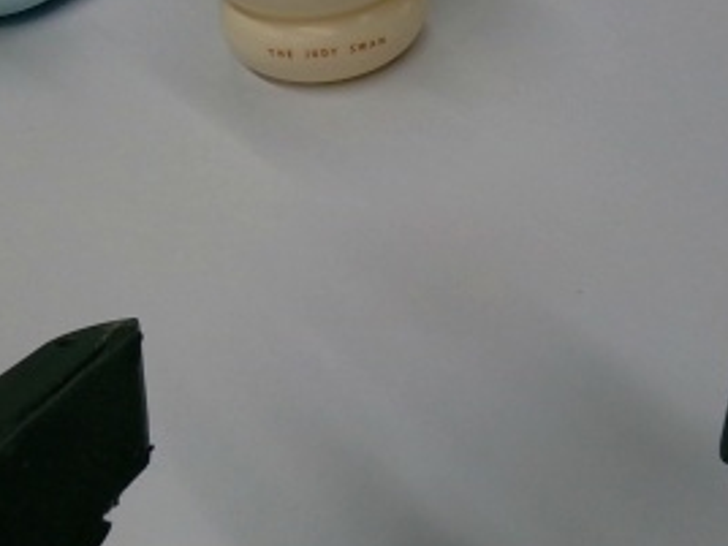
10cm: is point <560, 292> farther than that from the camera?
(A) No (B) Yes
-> (B) Yes
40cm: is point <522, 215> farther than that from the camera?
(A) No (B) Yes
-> (A) No
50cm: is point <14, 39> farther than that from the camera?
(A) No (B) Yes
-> (A) No
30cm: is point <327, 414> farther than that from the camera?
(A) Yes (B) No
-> (B) No
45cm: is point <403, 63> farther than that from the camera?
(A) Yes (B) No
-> (B) No
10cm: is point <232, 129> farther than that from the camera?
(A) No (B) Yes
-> (B) Yes
